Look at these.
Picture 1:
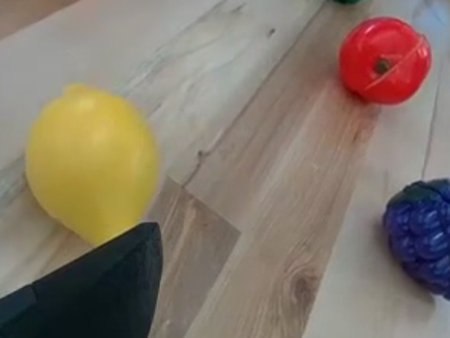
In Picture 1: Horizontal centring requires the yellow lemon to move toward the right.
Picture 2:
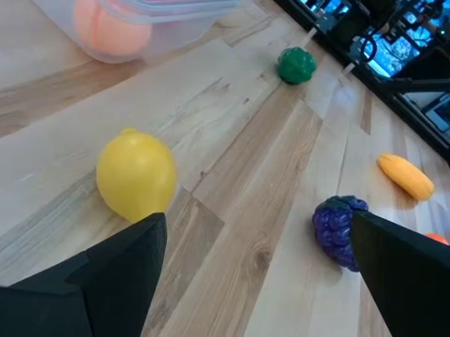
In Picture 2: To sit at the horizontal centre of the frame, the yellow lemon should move right.
